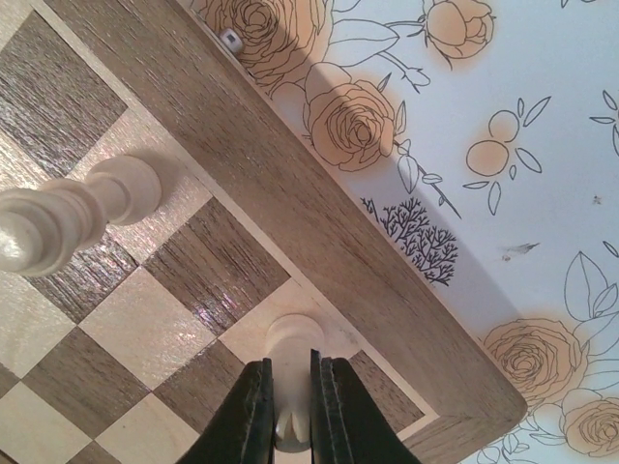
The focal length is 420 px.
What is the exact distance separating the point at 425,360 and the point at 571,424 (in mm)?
81

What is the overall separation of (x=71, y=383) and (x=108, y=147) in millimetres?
76

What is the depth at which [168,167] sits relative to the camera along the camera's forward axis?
0.351ft

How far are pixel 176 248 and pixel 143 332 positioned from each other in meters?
0.029

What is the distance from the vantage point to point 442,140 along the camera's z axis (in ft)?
0.421

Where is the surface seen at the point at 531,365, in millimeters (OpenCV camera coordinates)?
(79, 48, 151)

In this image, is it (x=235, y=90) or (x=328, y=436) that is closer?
(x=328, y=436)

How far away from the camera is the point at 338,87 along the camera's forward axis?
12.4 cm

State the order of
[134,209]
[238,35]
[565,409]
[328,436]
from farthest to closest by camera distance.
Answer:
[565,409] > [238,35] > [134,209] > [328,436]

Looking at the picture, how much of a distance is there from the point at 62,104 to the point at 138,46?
25 mm

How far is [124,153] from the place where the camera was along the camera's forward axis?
10.6 cm

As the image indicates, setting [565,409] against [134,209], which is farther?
[565,409]

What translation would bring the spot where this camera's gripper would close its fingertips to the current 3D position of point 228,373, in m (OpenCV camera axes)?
(-0.022, 0.008, 0.030)

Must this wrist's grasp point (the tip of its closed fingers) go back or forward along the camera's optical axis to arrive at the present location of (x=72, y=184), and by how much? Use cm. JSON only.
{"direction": "back", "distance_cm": 1.8}

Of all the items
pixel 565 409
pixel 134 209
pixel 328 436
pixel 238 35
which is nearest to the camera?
pixel 328 436

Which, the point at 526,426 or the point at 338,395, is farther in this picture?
the point at 526,426

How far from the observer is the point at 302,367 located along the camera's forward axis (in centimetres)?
9.1

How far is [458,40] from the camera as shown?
0.394 ft

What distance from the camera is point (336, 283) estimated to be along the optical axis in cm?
11.6

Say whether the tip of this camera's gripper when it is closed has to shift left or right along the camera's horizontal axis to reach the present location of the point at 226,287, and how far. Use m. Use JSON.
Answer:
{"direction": "left", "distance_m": 0.021}

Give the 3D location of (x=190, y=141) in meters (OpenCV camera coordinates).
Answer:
(-0.031, -0.023, 0.105)

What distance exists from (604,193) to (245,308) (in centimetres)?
11.6

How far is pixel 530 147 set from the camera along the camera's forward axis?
0.422ft

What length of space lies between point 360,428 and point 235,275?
2.48 inches

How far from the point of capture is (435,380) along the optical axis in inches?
4.91

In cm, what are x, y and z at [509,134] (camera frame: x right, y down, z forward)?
(6.0, -2.9, 12.8)

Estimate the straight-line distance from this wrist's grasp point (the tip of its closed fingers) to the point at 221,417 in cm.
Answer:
3.2
